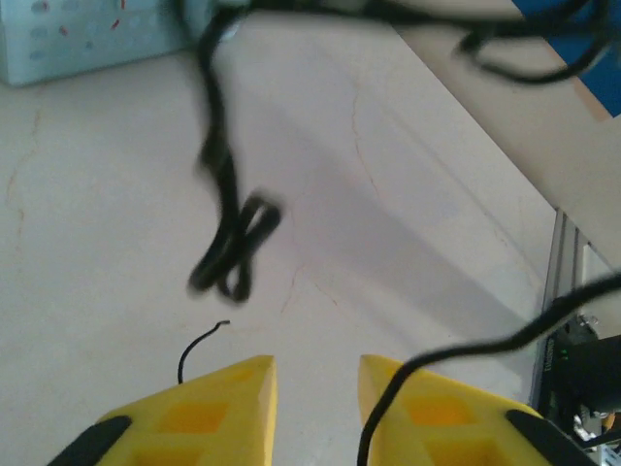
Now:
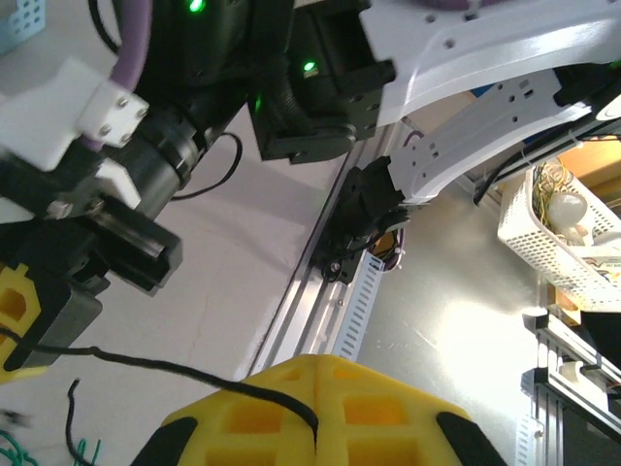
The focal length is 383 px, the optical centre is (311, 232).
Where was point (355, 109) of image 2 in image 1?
moved
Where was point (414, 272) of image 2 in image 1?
out of view
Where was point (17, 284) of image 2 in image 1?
moved
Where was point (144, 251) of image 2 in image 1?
moved
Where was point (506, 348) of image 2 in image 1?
out of view
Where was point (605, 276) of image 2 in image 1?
out of view
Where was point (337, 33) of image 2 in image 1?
moved
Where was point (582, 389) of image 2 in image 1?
out of view
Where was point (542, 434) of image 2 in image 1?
out of view
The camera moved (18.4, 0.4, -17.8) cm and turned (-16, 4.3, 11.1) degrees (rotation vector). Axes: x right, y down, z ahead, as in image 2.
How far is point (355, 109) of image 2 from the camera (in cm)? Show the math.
Match in image 1: it moved, so can't triangulate
Depth ~ 21.6 cm
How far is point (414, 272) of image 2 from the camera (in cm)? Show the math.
Match in image 1: out of view, so can't triangulate
Depth ~ 63.8 cm
